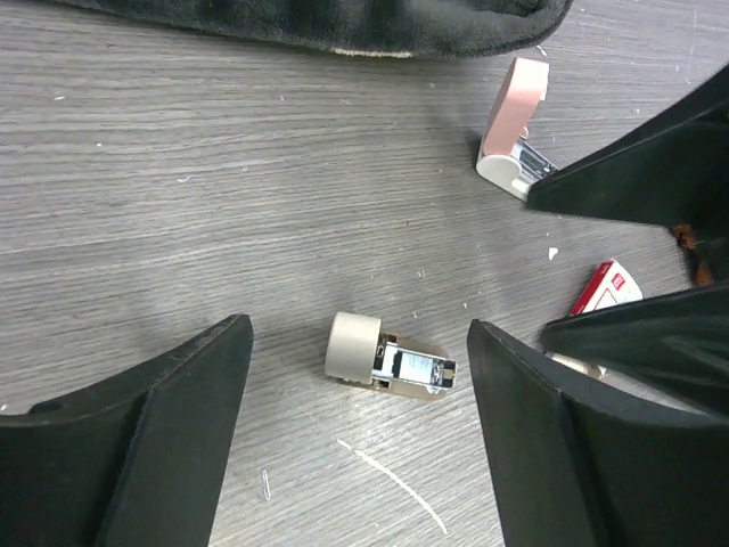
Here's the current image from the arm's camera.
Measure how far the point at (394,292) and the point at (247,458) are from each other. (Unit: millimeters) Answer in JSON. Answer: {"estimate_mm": 104}
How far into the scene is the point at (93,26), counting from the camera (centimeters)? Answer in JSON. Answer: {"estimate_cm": 18.3}
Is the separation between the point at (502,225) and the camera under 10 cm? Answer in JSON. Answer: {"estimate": false}
